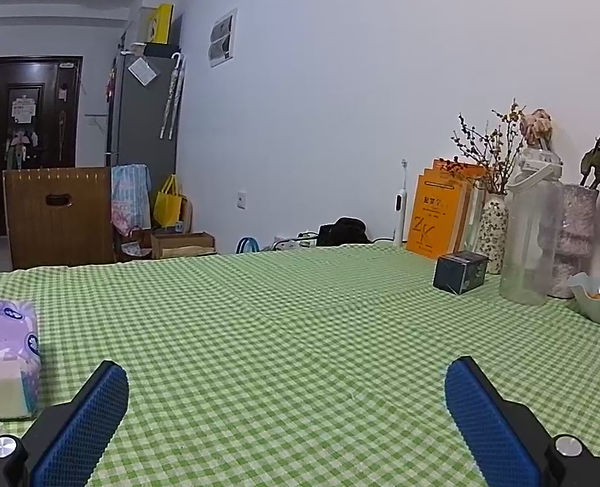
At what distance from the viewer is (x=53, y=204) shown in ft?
3.639

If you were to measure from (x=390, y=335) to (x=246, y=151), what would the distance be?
5.717ft

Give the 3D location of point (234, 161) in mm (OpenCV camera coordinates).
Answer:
(-369, -466, 2202)

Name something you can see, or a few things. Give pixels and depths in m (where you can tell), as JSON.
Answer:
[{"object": "clear plastic water bottle", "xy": [528, 238]}, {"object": "green-and-white checked tablecloth", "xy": [290, 367], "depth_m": 0.403}, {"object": "small dark box", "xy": [460, 271], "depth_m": 0.689}]

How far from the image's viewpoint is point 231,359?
408 mm

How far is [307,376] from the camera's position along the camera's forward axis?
39.1cm

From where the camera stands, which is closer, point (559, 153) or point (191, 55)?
point (559, 153)

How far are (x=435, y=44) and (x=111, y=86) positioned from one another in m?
2.663

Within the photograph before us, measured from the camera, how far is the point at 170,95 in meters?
2.897

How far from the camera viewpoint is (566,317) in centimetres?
59.3

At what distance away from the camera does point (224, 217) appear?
7.718 ft

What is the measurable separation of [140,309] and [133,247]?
88.13 inches

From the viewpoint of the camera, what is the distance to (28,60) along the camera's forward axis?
3364mm

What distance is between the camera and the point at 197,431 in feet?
0.932

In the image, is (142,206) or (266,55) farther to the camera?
(142,206)

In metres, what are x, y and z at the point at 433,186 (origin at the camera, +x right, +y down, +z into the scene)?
(0.348, -0.149, 0.991)

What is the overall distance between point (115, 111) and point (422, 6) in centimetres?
245.5

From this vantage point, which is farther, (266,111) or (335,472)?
(266,111)
